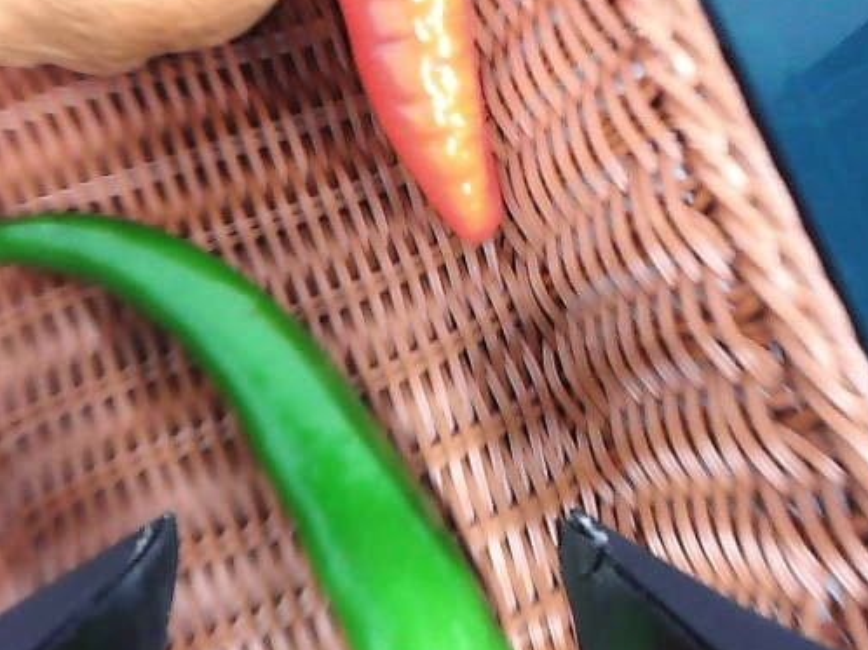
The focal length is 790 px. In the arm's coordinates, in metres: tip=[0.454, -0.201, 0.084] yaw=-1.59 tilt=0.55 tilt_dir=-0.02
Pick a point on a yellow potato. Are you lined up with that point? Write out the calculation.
Yellow potato: at (93, 16)
Where the gripper would land: (371, 538)
Gap right in the image ≈ -0.057 m
Gap up in the image ≈ 0.107 m
Image right, in the arm's axes = (cos(yaw), sin(yaw)) = (cos(-1.59), sin(-1.59)) = (-0.019, -1.000)
Image up, in the arm's axes = (-sin(yaw), cos(yaw)) = (1.000, -0.019)
Move = gap right * image right + gap up * image up = -0.057 * (-0.019, -1.000) + 0.107 * (1.000, -0.019) = (0.108, 0.055) m
New position = tip + move = (0.454, -0.201) + (0.108, 0.055) = (0.562, -0.146) m
Distance to move = sqrt(0.108^2 + 0.055^2) = 0.121 m
Lined up (within 0.02 m)? 0.121 >= 0.02, so no
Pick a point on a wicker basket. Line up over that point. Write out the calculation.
Wicker basket: at (644, 359)
Where the gripper would land: (371, 538)
Gap right in the image ≈ 0.059 m
Gap up in the image ≈ 0.038 m
Image right, in the arm's axes = (cos(yaw), sin(yaw)) = (cos(-1.59), sin(-1.59)) = (-0.019, -1.000)
Image up, in the arm's axes = (-sin(yaw), cos(yaw)) = (1.000, -0.019)
Move = gap right * image right + gap up * image up = 0.059 * (-0.019, -1.000) + 0.038 * (1.000, -0.019) = (0.037, -0.060) m
New position = tip + move = (0.454, -0.201) + (0.037, -0.060) = (0.491, -0.261) m
Distance to move = sqrt(0.037^2 + (-0.060)^2) = 0.070 m
Lined up before moving (within 0.02 m)? 0.070 >= 0.02, so no
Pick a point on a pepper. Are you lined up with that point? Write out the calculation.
Pepper: at (406, 7)
Where the gripper would land: (371, 538)
Gap right in the image ≈ 0.008 m
Gap up in the image ≈ 0.113 m
Image right, in the arm's axes = (cos(yaw), sin(yaw)) = (cos(-1.59), sin(-1.59)) = (-0.019, -1.000)
Image up, in the arm's axes = (-sin(yaw), cos(yaw)) = (1.000, -0.019)
Move = gap right * image right + gap up * image up = 0.008 * (-0.019, -1.000) + 0.113 * (1.000, -0.019) = (0.113, -0.010) m
New position = tip + move = (0.454, -0.201) + (0.113, -0.010) = (0.567, -0.211) m
Distance to move = sqrt(0.113^2 + (-0.010)^2) = 0.113 m
Lined up (within 0.02 m)? 0.113 >= 0.02, so no
